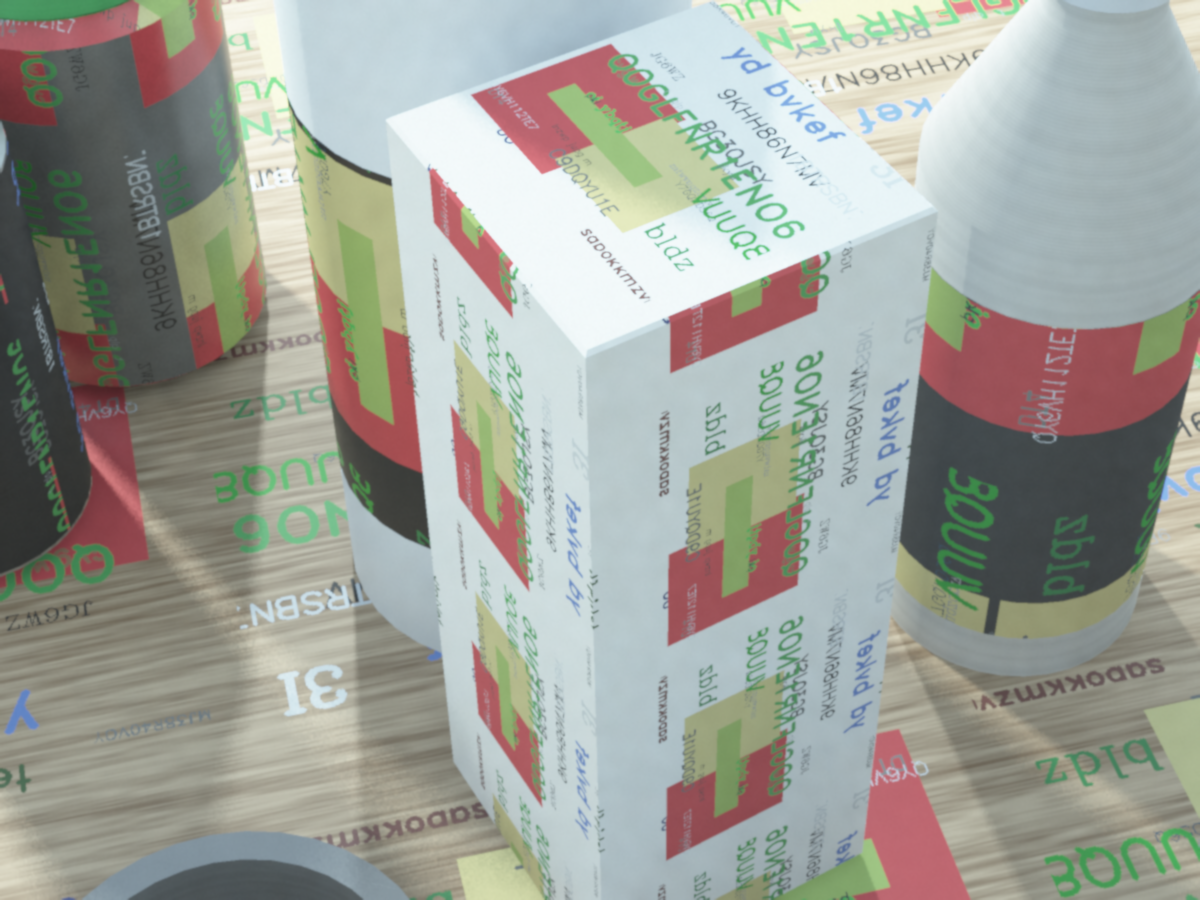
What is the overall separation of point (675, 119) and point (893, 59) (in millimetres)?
353

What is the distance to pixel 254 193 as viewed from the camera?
2.315 ft

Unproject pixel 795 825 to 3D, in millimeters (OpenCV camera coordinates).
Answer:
(44, 84, 509)

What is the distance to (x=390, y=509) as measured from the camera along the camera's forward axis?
0.549 m

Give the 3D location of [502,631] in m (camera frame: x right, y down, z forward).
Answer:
(-0.020, 0.038, 0.474)

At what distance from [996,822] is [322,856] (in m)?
0.159

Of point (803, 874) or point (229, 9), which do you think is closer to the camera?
point (803, 874)

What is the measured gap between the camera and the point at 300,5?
1.482 feet

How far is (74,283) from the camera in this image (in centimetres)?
61.2

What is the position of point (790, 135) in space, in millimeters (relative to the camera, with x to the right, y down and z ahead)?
(34, -56, 407)

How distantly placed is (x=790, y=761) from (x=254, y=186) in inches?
11.91

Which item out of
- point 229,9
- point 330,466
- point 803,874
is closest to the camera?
point 803,874

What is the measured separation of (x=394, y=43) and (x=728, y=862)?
19.3 centimetres

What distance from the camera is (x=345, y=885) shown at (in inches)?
19.84

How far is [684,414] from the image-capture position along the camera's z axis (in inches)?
15.47

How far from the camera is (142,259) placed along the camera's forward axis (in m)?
0.609

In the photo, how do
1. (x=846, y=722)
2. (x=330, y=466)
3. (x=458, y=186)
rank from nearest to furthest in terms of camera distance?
(x=458, y=186) → (x=846, y=722) → (x=330, y=466)

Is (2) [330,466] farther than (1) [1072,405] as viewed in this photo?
Yes

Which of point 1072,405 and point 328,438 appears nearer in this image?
point 1072,405

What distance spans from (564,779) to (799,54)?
1.137 feet

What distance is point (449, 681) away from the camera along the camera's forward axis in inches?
20.81

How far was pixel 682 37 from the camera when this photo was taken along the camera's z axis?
42.8 centimetres

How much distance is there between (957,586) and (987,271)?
0.329 feet
